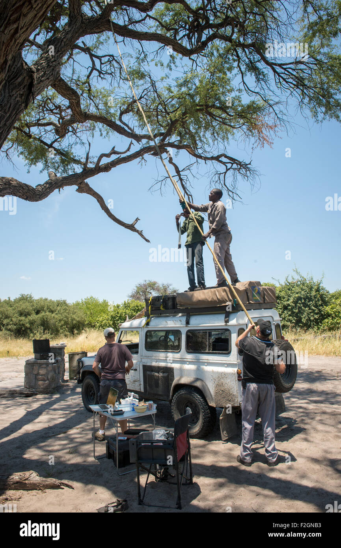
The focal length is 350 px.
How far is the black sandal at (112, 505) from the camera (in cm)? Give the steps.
Edges: (97, 510), (128, 507)
Physical size ≈ 32.8 cm
Size in pixels = √((128 − 97)² + (510 − 507)²) = 31 px
Distance from the camera = focal length × physical size ÷ size in pixels = 350 × 32.8 ÷ 31 = 370.3 cm
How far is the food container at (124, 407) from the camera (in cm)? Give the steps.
Edges: (114, 408), (133, 406)
Physical size ≈ 29.5 cm
Size in pixels = √((133 − 114)² + (408 − 406)²) = 19 px
Distance from the camera = focal length × physical size ÷ size in pixels = 350 × 29.5 ÷ 19 = 543.4 cm
